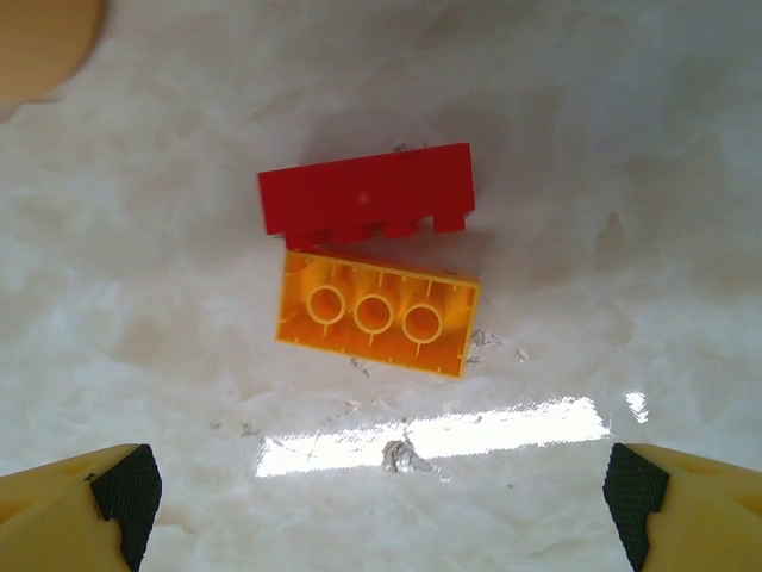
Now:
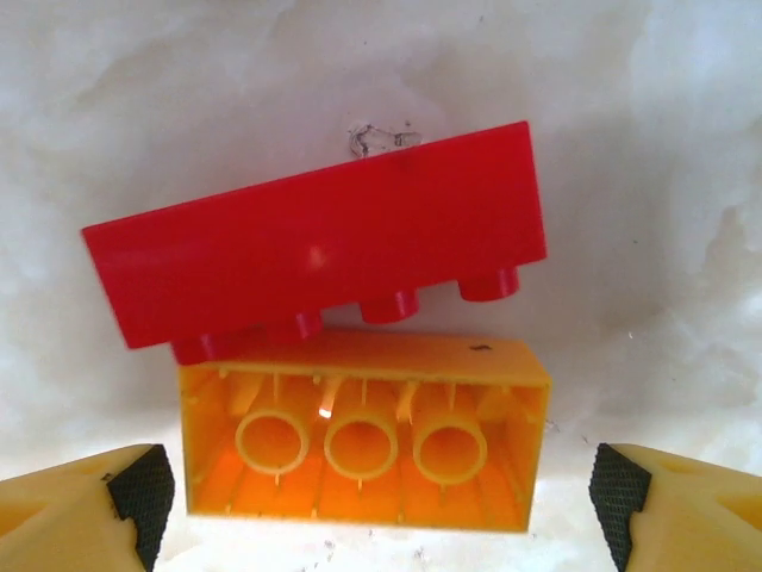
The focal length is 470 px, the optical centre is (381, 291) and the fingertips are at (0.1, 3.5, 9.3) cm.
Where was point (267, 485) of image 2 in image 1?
[320, 331]
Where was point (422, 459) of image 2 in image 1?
[406, 324]
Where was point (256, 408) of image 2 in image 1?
[321, 284]
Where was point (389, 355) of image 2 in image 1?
[398, 265]
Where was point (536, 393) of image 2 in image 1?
[471, 293]
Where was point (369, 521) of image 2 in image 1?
[372, 358]
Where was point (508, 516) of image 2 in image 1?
[452, 366]
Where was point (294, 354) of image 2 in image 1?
[346, 256]
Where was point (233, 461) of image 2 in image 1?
[304, 314]
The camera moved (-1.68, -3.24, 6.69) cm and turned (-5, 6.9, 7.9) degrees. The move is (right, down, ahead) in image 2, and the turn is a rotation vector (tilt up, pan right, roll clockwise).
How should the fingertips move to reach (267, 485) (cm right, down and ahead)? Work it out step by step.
Match in image 1: (320, 331)
Lens distortion: small
Without the rotation = (320, 331) rotated by (5, -6.9, -7.9) degrees = (265, 302)
Disparity in y = 302 - 485 = -183 px
Pixels from centre = 302 - 291 = 11 px
Depth = (focal length * move down - pixels from centre * move ahead) / disparity = (470 * (-3.24) - 11 * 6.69) / (-183) = (-1522.8 - 73.59) / (-183) = -1596.39 / (-183) = 8.7 cm
Right of the camera = (x - centre x) * depth / focal length = (267 - 381) * 8.7 / 470 = -2.1 cm
Down from the camera = (y - centre y) * depth / focal length = (485 - 291) * 8.7 / 470 = 3.6 cm
From the fingertips = (right, down, depth) - fingertips = (-2.1, 3.6, 8.7) - (0.1, 3.5, 9.3) = (-2.2, 0.1, -0.6) cm
If I closed now, would that point be between the fingertips? maybe
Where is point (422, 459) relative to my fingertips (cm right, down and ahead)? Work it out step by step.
Match in image 1: (406, 324)
Lens distortion: small
Without the rotation = (406, 324) rotated by (5, -6.9, -7.9) degrees = (351, 283)
Disparity in y = 283 - 459 = -176 px
Pixels from centre = 283 - 291 = -8 px
Depth = (focal length * move down - pixels from centre * move ahead) / disparity = (470 * (-3.24) - (-8) * 6.69) / (-176) = (-1522.8 - (-53.52)) / (-176) = -1469.28 / (-176) = 8.3 cm
Right of the camera = (x - centre x) * depth / focal length = (422 - 381) * 8.3 / 470 = 0.7 cm
Down from the camera = (y - centre y) * depth / focal length = (459 - 291) * 8.3 / 470 = 3.0 cm
From the fingertips = (right, down, depth) - fingertips = (0.7, 3.0, 8.3) - (0.1, 3.5, 9.3) = (0.6, -0.5, -1.0) cm
If I closed now, would that point be between the fingertips? yes
